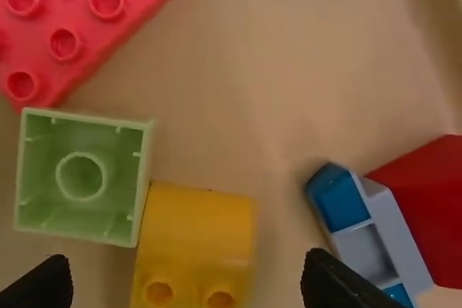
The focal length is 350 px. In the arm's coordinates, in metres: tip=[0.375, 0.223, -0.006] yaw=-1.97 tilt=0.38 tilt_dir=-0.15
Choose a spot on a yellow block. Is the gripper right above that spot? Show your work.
Yellow block: pixel (193, 235)
Spot straight below the gripper: (187, 271)
Offset right in the picture ≈ 0.001 m
Offset up in the picture ≈ 0.009 m
Picture right, in the arm's axes = (cos(yaw), sin(yaw)) = (cos(-1.97), sin(-1.97)) = (-0.389, -0.921)
Picture up, in the arm's axes = (-sin(yaw), cos(yaw)) = (0.921, -0.389)
Move = offset right · picture right + offset up · picture up = 0.001 · (-0.389, -0.921) + 0.009 · (0.921, -0.389) = (0.008, -0.004) m
New position = tip + move = (0.375, 0.223) + (0.008, -0.004) = (0.383, 0.219) m
Length of the move = √(0.008² + (-0.004)²) = 0.009 m
Lined up (within 0.02 m)? 0.009 < 0.02, so yes
